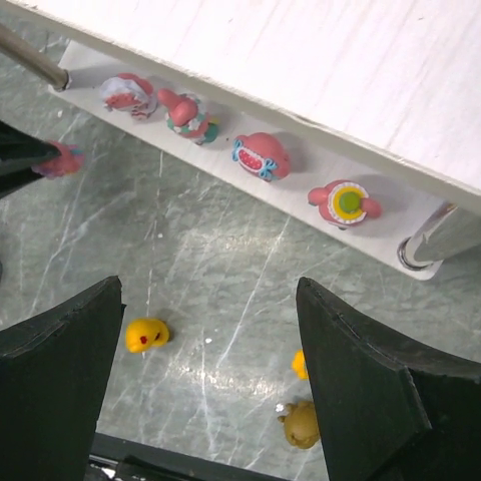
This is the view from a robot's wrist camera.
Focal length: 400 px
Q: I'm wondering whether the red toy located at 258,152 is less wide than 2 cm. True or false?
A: false
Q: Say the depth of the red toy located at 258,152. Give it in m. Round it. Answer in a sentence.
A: The red toy located at 258,152 lies at roughly 0.34 m from the camera.
